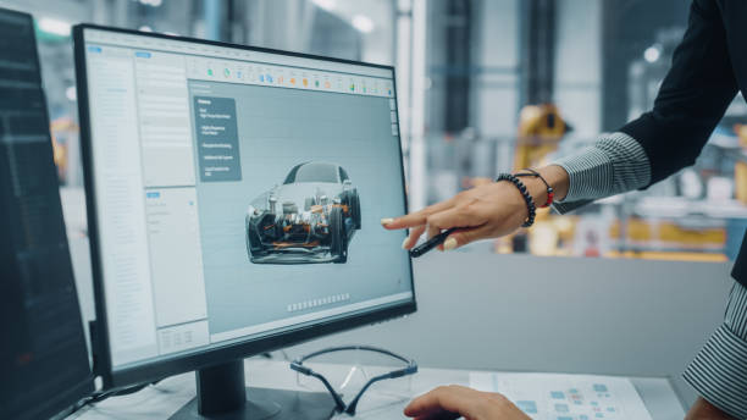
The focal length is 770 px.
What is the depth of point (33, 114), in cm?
67.6
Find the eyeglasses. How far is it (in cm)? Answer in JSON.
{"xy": [366, 386], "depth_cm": 90.4}
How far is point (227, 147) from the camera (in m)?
0.783
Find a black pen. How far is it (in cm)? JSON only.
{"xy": [432, 243], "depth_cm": 75.8}
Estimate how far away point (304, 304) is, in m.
0.837
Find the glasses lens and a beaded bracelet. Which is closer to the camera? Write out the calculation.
Glasses lens: pixel (358, 376), depth: about 99.2 cm
Beaded bracelet: pixel (524, 194), depth: about 84.4 cm
Compare the depths: 84.4 < 99.2
Closer: beaded bracelet
